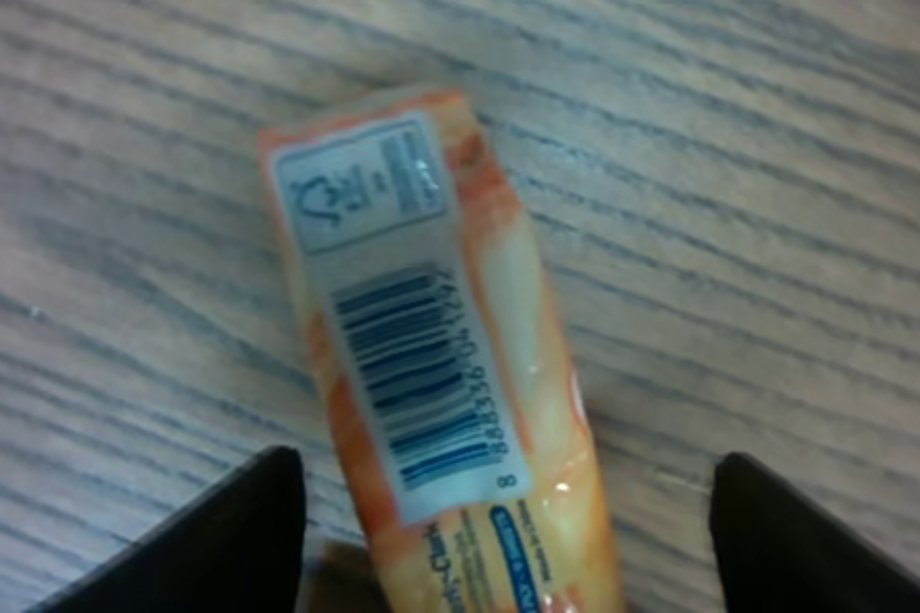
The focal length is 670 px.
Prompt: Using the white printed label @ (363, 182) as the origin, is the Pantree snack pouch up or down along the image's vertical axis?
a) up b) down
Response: b

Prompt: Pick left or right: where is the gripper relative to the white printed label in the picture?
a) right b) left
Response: a

